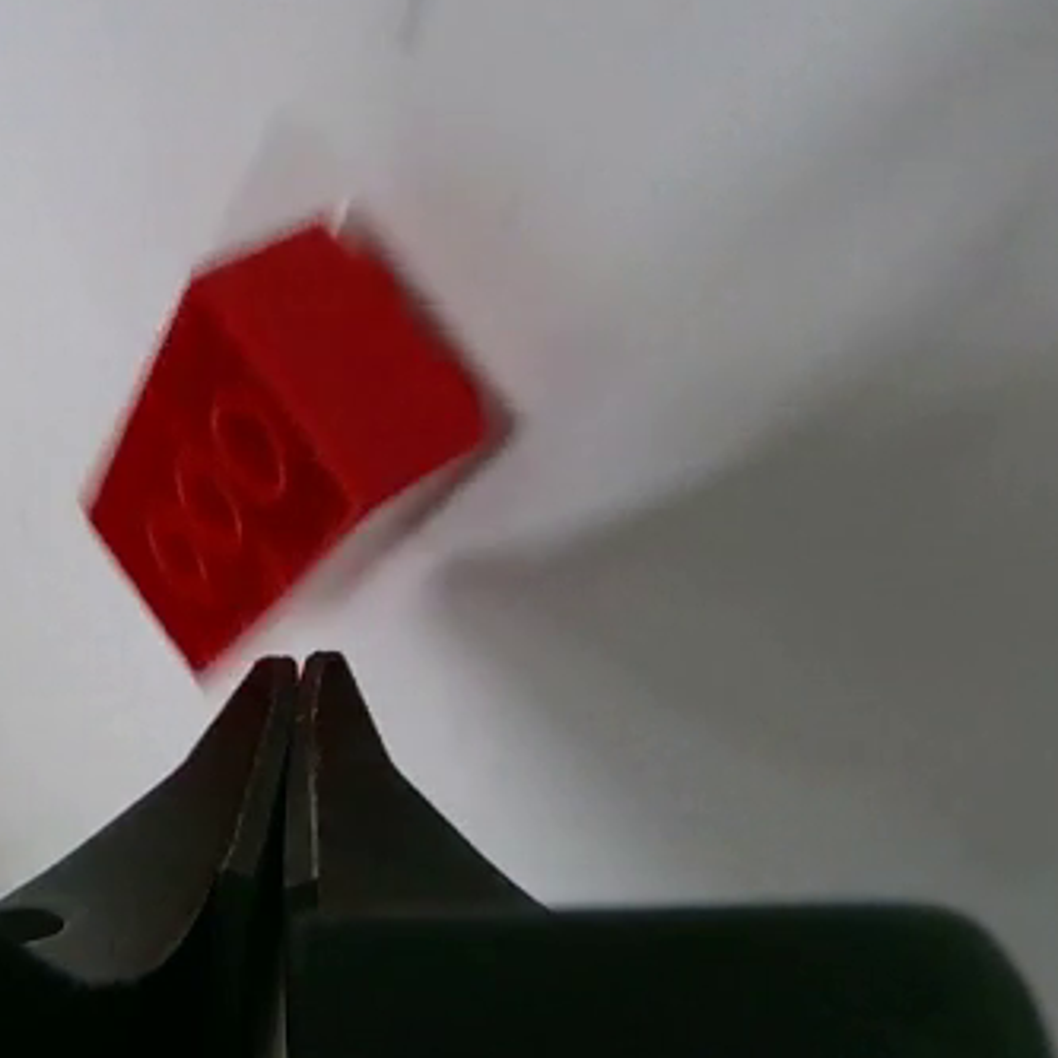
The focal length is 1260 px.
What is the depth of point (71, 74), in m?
0.17
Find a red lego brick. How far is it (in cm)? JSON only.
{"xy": [303, 395], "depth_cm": 13.2}
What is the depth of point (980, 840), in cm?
11.6
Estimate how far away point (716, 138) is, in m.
0.10
